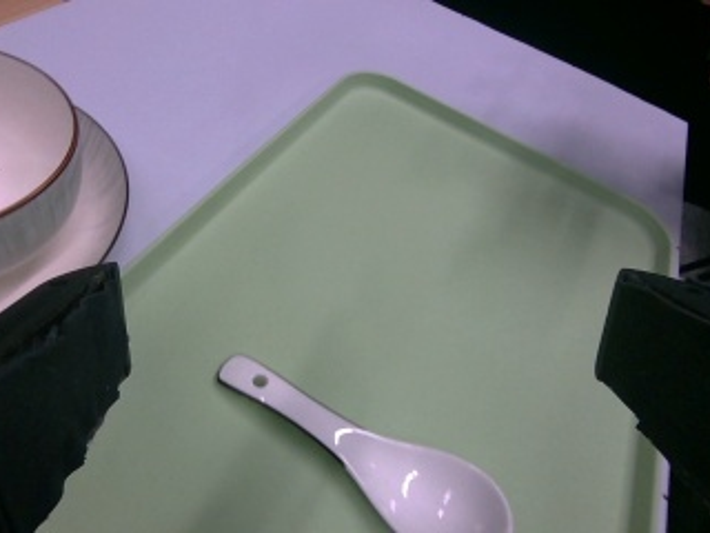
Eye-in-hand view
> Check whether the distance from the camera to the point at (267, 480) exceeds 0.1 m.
yep
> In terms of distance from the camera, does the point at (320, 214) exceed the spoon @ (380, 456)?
yep
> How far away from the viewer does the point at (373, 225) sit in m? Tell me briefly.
I'd say 0.301 m.
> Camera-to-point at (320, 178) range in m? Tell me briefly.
Maybe 0.314 m.
